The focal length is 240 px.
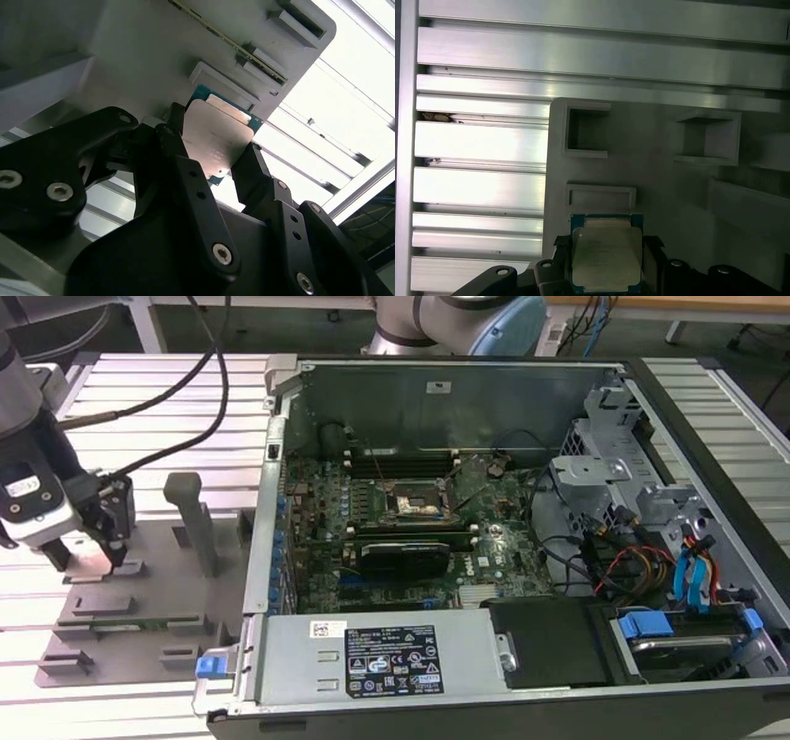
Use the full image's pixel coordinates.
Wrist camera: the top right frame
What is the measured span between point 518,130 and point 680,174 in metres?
0.14

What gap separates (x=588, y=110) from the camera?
172 millimetres

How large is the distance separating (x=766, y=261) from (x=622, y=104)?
0.19 m

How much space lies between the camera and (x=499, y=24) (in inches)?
8.13

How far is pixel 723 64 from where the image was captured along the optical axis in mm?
213

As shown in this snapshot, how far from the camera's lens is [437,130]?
0.683 ft

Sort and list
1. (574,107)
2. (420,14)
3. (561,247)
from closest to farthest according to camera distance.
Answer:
(561,247), (574,107), (420,14)

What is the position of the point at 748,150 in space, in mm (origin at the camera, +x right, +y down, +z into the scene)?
(136, 0, 212)

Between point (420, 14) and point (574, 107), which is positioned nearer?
point (574, 107)

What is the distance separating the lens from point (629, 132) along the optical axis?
0.21m

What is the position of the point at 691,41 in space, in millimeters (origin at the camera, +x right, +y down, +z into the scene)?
(87, -95, 212)

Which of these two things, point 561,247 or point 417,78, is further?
point 417,78

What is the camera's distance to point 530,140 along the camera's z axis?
211 mm

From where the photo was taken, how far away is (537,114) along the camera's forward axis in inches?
8.29

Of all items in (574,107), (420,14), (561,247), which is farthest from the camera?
(420,14)

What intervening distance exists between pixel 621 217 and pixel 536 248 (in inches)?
4.08

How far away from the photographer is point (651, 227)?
21.1 centimetres

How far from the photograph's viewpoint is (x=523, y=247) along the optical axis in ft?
0.71

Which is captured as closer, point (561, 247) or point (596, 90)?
point (561, 247)

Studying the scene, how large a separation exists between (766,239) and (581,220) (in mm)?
113

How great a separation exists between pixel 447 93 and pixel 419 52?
4.0cm

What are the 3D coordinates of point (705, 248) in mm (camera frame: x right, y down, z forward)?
(100, 86, 214)

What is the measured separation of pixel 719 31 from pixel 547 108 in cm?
16.5
